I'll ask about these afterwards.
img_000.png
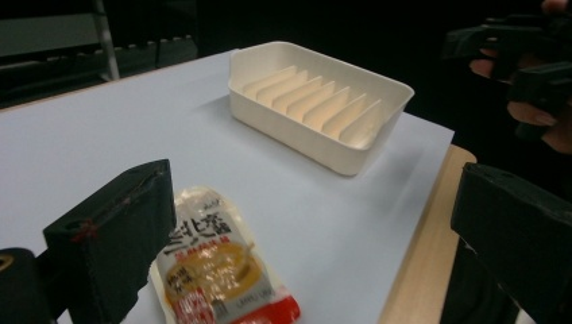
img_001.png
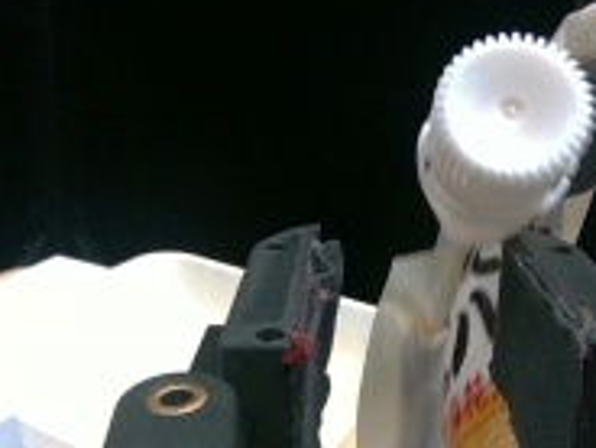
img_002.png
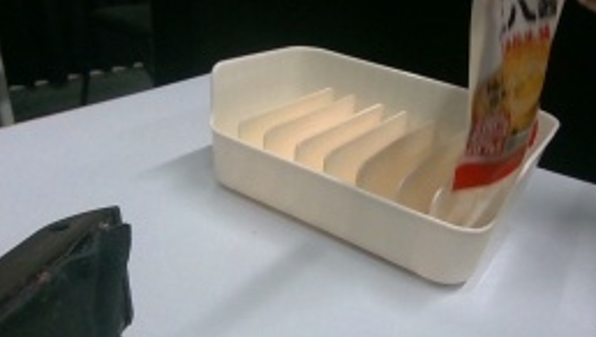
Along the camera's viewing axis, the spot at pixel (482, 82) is 263mm out.
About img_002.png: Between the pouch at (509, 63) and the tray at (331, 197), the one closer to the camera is the pouch.
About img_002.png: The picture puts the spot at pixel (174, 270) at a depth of 307mm.
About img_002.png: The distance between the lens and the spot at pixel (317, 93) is 436mm.
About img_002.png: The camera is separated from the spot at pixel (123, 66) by 2606mm.
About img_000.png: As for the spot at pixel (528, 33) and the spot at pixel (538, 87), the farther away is the spot at pixel (528, 33).
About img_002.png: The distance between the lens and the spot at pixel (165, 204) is 375mm.
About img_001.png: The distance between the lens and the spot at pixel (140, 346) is 432mm.
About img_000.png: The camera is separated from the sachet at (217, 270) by 228mm.
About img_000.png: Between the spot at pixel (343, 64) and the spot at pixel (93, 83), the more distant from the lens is the spot at pixel (93, 83).
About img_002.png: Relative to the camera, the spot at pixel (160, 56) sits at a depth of 1550mm.
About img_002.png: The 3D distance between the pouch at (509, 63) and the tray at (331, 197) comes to 134mm.
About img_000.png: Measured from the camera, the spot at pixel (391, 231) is 312mm away.
